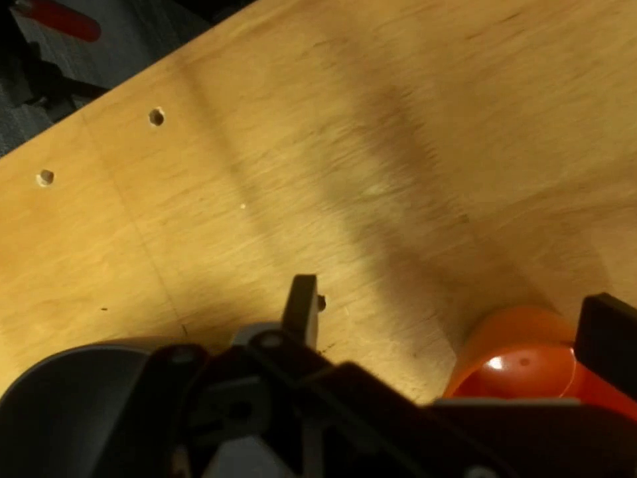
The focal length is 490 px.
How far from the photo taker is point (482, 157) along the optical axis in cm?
22.5

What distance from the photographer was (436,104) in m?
0.228

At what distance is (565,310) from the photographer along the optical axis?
8.75 inches

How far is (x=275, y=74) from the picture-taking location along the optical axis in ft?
0.817

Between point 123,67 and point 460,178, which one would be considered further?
point 123,67

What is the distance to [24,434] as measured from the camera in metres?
0.261

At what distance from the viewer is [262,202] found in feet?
0.852

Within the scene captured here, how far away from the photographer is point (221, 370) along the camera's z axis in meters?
0.113

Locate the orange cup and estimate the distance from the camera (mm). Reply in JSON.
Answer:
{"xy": [527, 366], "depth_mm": 226}

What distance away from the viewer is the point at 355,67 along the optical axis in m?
0.237

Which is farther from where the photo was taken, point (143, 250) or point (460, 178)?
point (143, 250)

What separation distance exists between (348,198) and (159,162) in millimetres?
107

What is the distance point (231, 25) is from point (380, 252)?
0.138 meters

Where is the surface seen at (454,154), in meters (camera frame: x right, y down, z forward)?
(0.065, -0.041, 0.229)

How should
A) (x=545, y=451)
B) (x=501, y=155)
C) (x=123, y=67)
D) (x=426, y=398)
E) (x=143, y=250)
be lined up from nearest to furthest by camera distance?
(x=545, y=451) < (x=501, y=155) < (x=426, y=398) < (x=143, y=250) < (x=123, y=67)

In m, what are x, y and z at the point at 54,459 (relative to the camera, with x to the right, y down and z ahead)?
(-0.146, 0.122, 0.283)

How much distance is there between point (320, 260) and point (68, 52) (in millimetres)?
1100

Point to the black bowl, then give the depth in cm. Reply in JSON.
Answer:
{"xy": [60, 412], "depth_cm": 27.1}

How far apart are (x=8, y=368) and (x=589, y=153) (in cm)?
35.6
